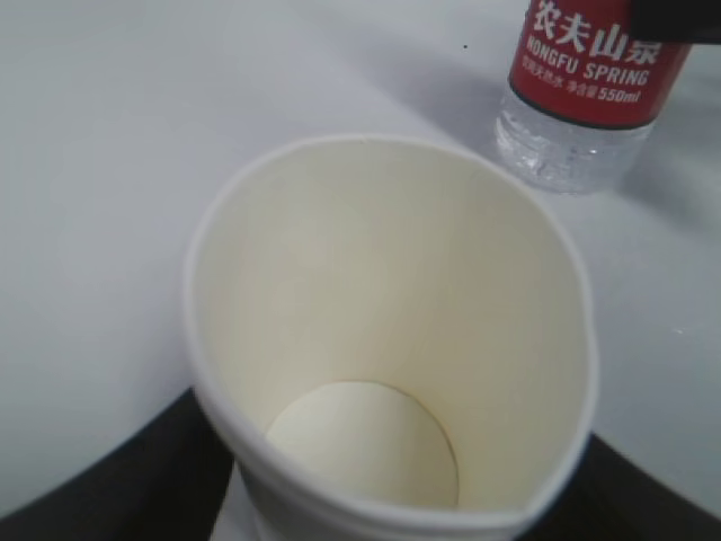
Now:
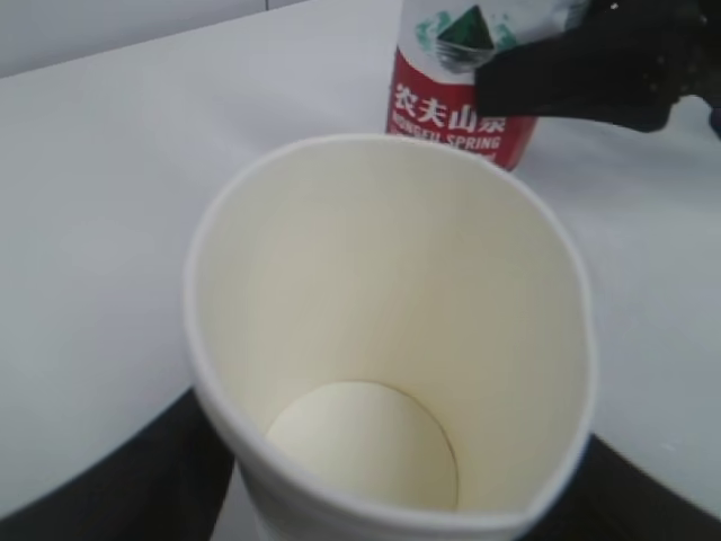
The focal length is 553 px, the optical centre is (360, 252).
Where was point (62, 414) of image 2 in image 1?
[99, 287]
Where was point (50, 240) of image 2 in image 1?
[99, 131]
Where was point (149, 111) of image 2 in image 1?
[206, 24]
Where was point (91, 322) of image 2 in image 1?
[135, 208]
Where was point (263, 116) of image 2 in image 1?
[322, 37]
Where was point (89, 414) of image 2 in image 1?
[127, 290]
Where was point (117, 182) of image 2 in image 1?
[170, 84]
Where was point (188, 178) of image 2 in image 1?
[242, 87]
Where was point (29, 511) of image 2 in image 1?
on the gripper
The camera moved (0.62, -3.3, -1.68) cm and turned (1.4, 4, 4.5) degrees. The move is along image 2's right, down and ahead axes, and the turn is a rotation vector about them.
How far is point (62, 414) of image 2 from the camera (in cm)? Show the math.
In image 1: (99, 287)
Lens distortion: small
Corrected for the turn = (99, 287) rotated by (-1.4, -4, -4.5) degrees = (54, 325)
Parallax in y = 325 - 414 = -89 px
Pixels from centre = 325 - 252 = 73 px
Depth = (focal length * move down - pixels from centre * move ahead) / parallax = (553 * (-3.3) - 73 * (-1.68)) / (-89) = (-1824.9 - (-122.64)) / (-89) = -1702.26 / (-89) = 19.1 cm
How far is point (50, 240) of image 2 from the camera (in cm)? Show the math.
In image 1: (99, 131)
Lens distortion: small
Corrected for the turn = (99, 131) rotated by (-1.4, -4, -4.5) degrees = (43, 164)
Parallax in y = 164 - 240 = -76 px
Pixels from centre = 164 - 252 = -88 px
Depth = (focal length * move down - pixels from centre * move ahead) / parallax = (553 * (-3.3) - (-88) * (-1.68)) / (-76) = (-1824.9 - 147.84) / (-76) = -1972.74 / (-76) = 26.0 cm
